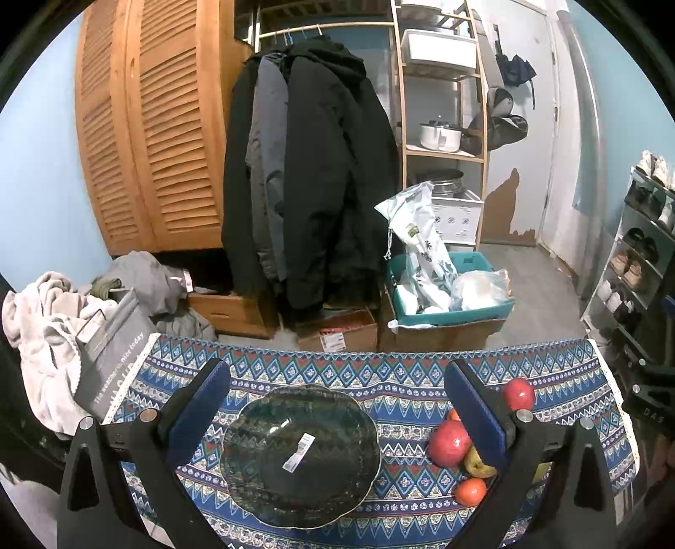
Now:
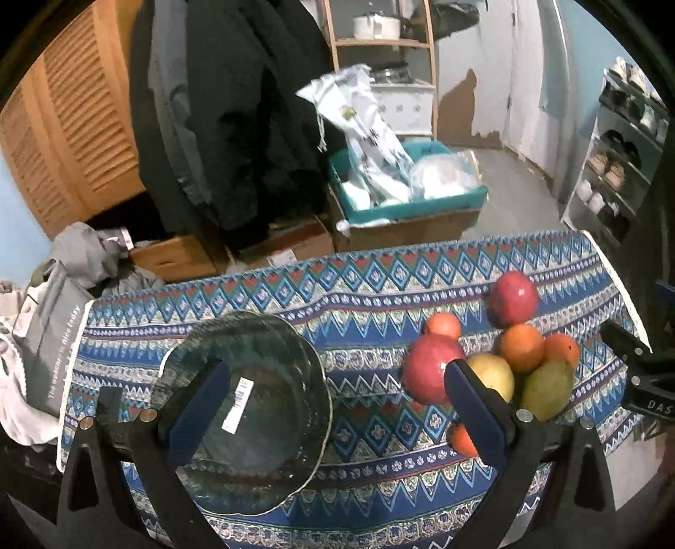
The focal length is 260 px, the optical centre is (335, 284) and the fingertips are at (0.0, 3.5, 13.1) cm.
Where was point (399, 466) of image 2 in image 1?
[416, 507]
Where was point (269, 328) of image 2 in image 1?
[337, 401]
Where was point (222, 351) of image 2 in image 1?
[290, 410]
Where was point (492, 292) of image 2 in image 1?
[501, 393]
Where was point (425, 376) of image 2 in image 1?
[443, 448]
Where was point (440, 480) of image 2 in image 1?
[443, 520]
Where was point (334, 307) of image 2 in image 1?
[386, 393]
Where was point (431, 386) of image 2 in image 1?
[446, 455]
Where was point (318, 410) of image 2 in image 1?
[368, 462]
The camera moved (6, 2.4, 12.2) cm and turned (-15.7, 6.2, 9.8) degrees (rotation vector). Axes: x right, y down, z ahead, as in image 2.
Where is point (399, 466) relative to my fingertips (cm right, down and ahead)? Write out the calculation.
In image 1: (416, 507)
Lens distortion: too large to triangulate
Depth ≈ 20.9 cm
Right of the camera ≈ 6.4 cm
Down from the camera ≈ 18.3 cm
From the fingertips = (right, down, depth) - fingertips = (6.4, 18.3, 20.9) - (0.0, 3.5, 13.1) = (6.4, 14.8, 7.8) cm
Between the fingers? no
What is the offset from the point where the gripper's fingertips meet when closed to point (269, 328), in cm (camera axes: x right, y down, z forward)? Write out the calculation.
In image 1: (337, 401)
Lens distortion: too large to triangulate
Depth ≈ 28.9 cm
Right of the camera ≈ -7.6 cm
Down from the camera ≈ 5.0 cm
From the fingertips = (right, down, depth) - fingertips = (-7.6, 5.0, 28.9) - (0.0, 3.5, 13.1) = (-7.6, 1.5, 15.8) cm
Between the fingers? no
